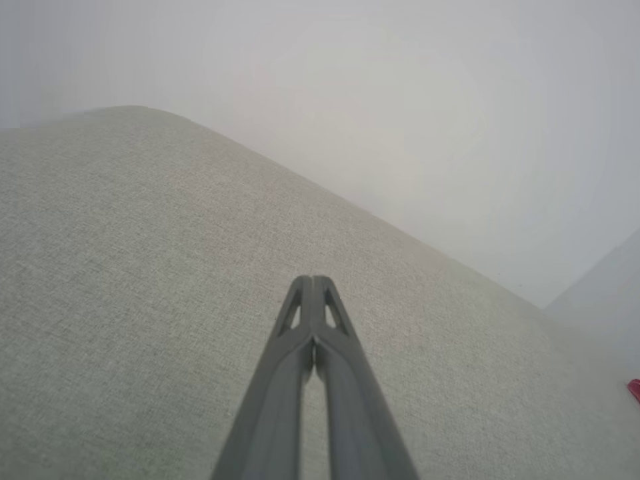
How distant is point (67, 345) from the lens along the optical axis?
0.592 ft

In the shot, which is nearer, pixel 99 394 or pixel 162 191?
pixel 99 394

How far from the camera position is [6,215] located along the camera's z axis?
223 millimetres

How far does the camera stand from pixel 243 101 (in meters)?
0.676

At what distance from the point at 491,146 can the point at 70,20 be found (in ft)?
2.965

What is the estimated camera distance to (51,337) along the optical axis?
17.9cm

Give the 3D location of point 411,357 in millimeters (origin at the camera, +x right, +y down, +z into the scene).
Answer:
(79, 102, 287)

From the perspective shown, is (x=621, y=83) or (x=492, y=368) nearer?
(x=492, y=368)

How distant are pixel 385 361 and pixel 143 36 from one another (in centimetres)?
75.2

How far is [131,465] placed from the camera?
15.7cm

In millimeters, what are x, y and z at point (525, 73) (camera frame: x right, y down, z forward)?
(371, -301, 577)

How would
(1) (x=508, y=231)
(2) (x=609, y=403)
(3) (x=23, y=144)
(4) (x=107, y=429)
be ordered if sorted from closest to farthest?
(4) (x=107, y=429) → (3) (x=23, y=144) → (2) (x=609, y=403) → (1) (x=508, y=231)

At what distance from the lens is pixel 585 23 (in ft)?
1.714

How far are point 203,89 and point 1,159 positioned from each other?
477 millimetres

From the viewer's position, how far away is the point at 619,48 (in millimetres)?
531

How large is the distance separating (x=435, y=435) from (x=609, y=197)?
2.338 ft

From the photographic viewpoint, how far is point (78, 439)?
0.155 metres

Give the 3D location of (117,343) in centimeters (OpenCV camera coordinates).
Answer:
(-12.0, 6.2, 19.3)

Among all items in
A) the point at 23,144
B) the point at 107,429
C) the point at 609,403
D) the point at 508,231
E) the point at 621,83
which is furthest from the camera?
the point at 508,231

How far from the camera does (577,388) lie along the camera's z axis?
0.377 meters

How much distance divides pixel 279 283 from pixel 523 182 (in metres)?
0.628

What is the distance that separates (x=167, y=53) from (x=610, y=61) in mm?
826

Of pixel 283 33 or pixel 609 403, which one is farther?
pixel 283 33
